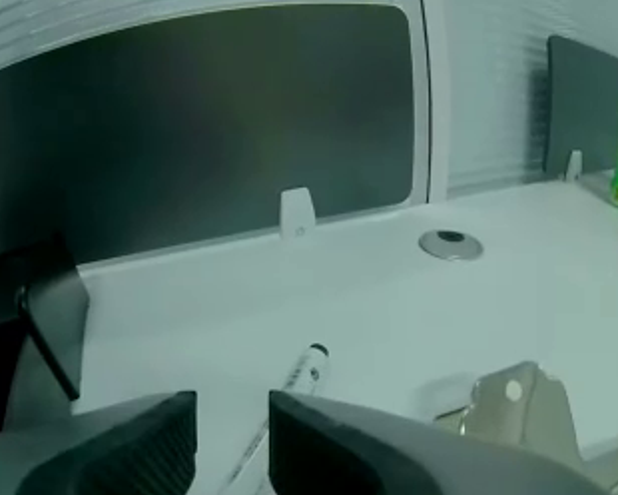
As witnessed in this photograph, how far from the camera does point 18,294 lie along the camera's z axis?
11.9 centimetres

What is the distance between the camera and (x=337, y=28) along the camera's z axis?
0.286 metres

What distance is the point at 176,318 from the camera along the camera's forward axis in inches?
9.05

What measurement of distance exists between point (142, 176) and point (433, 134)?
378 mm

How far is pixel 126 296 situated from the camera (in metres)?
0.256

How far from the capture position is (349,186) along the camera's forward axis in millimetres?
366

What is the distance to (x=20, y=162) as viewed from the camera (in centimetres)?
21.6

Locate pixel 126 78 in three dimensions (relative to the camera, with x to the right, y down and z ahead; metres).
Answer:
(-0.168, -0.167, 0.232)

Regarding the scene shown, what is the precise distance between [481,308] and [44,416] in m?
0.302

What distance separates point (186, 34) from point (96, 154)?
0.497 feet

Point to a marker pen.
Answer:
[250, 458]

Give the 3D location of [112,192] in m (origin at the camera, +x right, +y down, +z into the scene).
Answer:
(-0.204, -0.060, 0.269)

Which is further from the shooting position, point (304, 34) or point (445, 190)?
point (445, 190)

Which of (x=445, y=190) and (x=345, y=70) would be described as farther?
(x=445, y=190)

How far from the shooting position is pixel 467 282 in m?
0.266

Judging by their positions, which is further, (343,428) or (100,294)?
(100,294)

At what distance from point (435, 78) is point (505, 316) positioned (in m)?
0.312

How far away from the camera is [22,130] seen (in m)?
0.206
